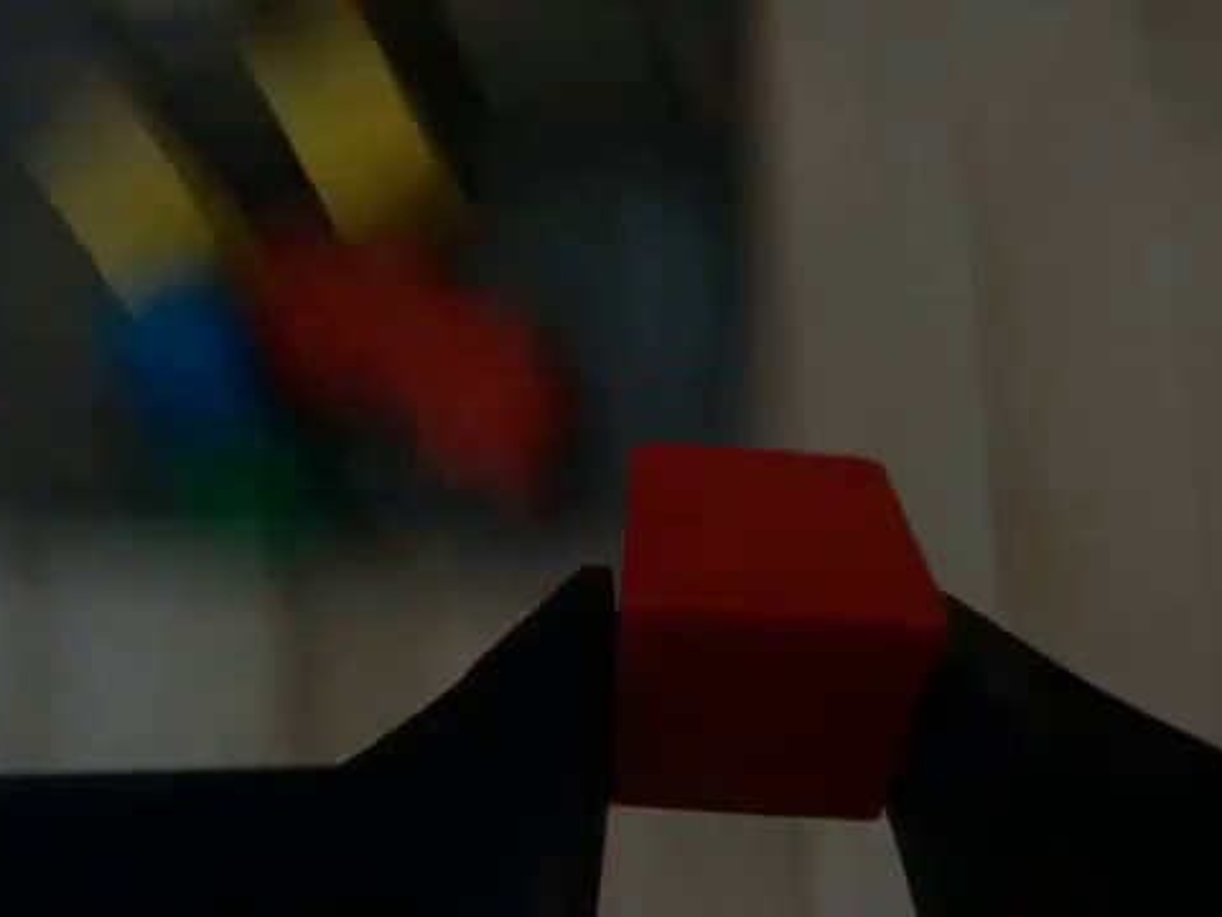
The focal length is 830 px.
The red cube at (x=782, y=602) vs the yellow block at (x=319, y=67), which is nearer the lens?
the red cube

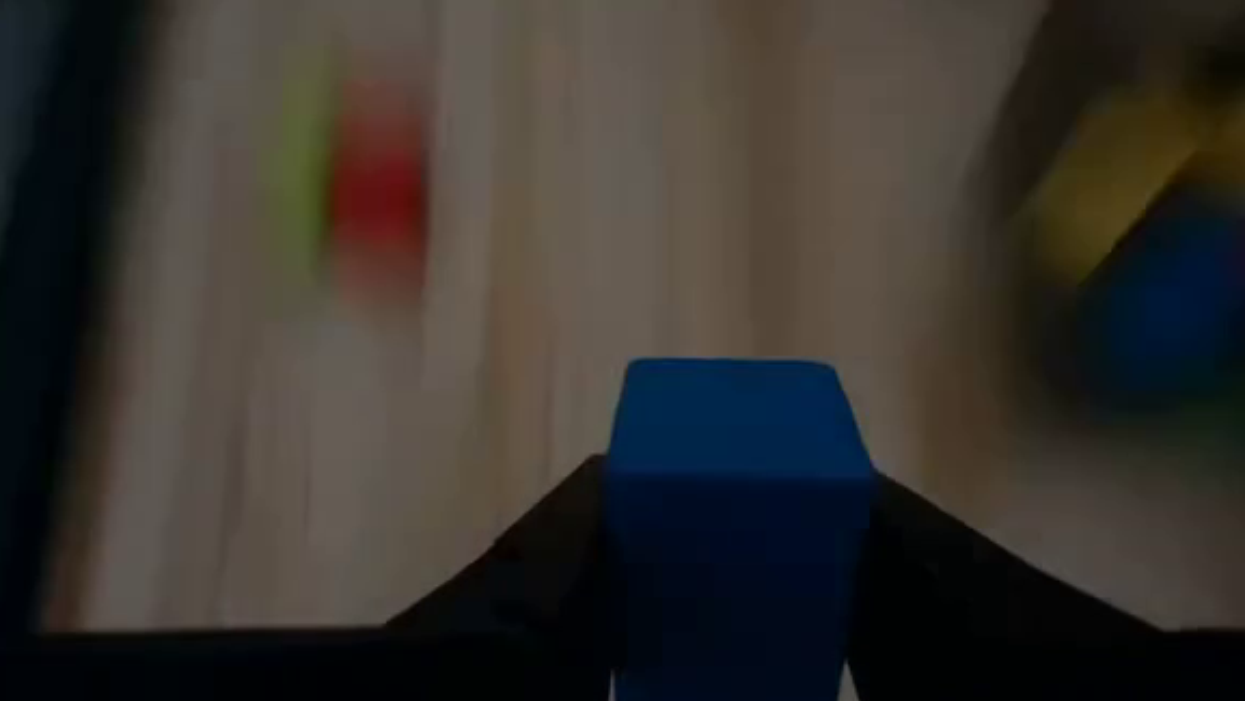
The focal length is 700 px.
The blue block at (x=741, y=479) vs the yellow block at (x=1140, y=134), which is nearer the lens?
the blue block

